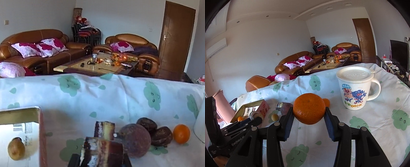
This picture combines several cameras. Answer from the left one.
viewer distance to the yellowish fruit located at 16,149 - 161 millimeters
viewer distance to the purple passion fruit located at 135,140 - 181 millimeters
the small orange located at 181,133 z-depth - 231 millimeters
